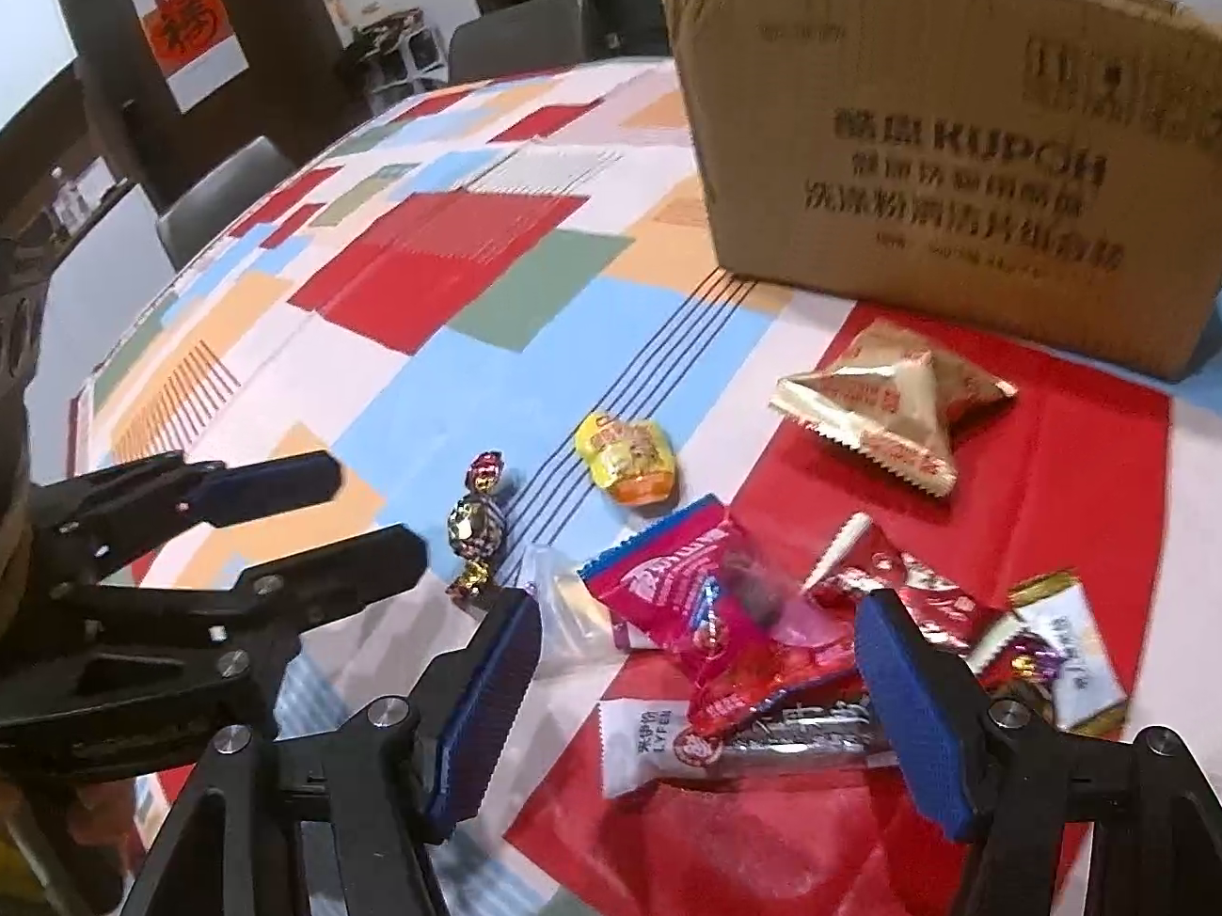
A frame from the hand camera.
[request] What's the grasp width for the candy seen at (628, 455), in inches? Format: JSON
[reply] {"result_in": 1.4}
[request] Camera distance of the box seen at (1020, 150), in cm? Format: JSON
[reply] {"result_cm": 16.1}
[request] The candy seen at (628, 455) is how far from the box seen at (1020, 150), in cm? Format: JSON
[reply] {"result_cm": 18.0}
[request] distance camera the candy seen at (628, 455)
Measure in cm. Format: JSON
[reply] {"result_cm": 20.9}
